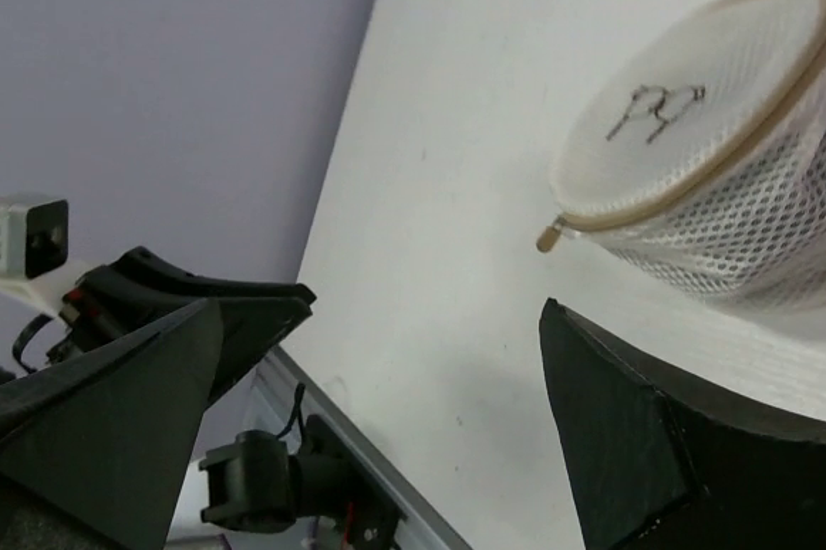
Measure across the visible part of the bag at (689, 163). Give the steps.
True size ≈ 15.4 cm
Edges: (689, 17), (689, 293)
Size in pixels = 293 - 17 = 276 px
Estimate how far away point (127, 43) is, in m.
0.64
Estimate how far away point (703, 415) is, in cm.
7.3
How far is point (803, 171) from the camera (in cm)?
20.9
